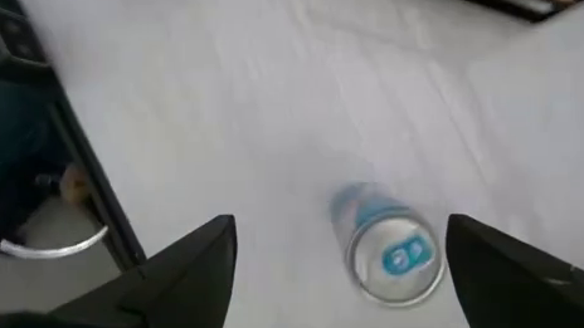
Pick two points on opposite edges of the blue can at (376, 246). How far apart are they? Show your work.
True size ≈ 4.8 cm
Edges: (344, 257), (431, 228)
Size in the image = sqrt((431 - 344)^2 + (257 - 228)^2) = 92 px
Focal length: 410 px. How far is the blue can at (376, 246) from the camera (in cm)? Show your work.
Distance from the camera = focal length * true size / size in the image = 410 * 4.8 / 92 = 21.4 cm
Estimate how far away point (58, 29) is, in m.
0.331
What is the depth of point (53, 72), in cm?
33.0
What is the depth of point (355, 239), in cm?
21.6
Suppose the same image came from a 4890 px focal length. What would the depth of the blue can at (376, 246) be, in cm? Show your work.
Distance from the camera = focal length * true size / size in the image = 4890 * 4.8 / 92 = 255.1 cm
